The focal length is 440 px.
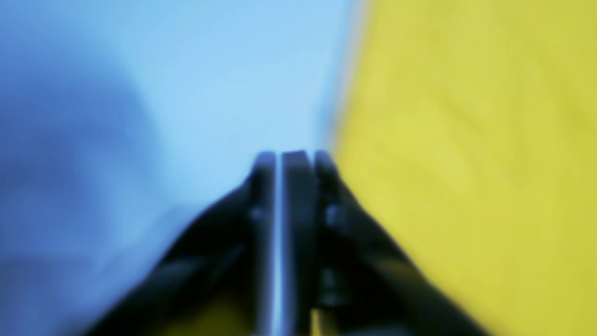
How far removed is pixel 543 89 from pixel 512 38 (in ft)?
0.089

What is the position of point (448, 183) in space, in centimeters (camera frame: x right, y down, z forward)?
(6.6, 0.7, 19.5)

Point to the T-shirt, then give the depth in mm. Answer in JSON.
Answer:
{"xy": [569, 137], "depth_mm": 198}

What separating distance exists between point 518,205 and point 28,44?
0.769 ft

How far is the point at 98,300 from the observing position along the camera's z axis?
0.184 metres

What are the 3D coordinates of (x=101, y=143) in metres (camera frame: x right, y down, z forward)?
(-0.089, -0.011, 0.197)

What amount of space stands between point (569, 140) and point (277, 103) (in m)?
0.131

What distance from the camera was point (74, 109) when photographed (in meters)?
0.200

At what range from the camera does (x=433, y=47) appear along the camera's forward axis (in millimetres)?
205

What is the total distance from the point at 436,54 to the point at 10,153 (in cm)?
19.9

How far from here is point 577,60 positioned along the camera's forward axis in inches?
8.06

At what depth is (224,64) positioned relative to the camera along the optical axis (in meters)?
0.204

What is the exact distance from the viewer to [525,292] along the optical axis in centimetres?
18.5

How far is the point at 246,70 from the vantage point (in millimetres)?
204

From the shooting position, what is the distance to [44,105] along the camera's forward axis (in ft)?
0.654
